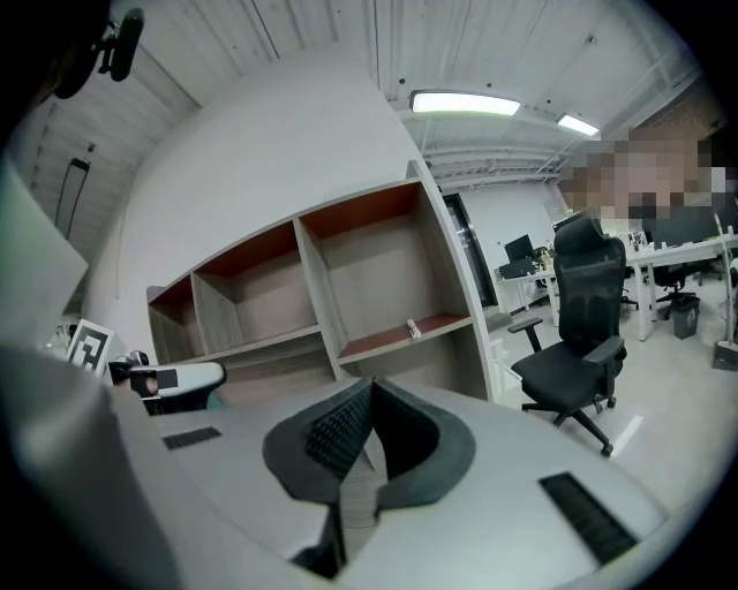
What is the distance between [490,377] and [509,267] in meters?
3.165

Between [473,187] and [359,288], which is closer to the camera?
[359,288]

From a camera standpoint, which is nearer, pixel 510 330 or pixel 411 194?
pixel 411 194

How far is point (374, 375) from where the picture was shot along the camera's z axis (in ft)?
1.335

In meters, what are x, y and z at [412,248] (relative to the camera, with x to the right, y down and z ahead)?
(0.094, -0.110, 0.418)

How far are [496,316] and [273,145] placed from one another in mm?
3592

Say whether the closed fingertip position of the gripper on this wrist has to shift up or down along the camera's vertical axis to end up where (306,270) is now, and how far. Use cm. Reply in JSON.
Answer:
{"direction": "up", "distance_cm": 9.3}

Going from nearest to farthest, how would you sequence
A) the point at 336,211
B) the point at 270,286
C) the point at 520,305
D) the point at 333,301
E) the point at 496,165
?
the point at 336,211 < the point at 333,301 < the point at 270,286 < the point at 496,165 < the point at 520,305

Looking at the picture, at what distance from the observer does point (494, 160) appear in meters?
2.324

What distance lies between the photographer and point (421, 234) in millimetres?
406

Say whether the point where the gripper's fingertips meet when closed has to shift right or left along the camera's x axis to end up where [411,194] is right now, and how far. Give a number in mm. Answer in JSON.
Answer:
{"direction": "right", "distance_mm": 83}

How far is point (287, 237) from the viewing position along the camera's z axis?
0.360 metres

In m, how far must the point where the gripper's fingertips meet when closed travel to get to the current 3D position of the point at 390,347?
0.181

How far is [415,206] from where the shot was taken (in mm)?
372

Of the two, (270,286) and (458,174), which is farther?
(458,174)

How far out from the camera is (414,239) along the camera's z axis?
419 mm

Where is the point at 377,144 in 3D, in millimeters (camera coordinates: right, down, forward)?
(10, -457, 441)

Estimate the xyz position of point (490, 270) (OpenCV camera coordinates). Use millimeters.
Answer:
(2250, -436, 2999)

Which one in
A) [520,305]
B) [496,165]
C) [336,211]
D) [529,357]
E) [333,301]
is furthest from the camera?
[520,305]

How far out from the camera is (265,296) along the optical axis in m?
0.432

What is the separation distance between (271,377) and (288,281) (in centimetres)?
27.4

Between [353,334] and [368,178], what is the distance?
16.73 inches

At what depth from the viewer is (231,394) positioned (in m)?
0.423

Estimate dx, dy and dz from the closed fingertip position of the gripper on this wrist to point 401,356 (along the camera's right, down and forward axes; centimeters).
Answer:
(7.4, 10.3, 30.0)

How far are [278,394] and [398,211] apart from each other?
23.21 inches

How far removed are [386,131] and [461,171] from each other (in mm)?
3236

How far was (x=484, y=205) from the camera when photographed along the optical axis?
305.0 cm
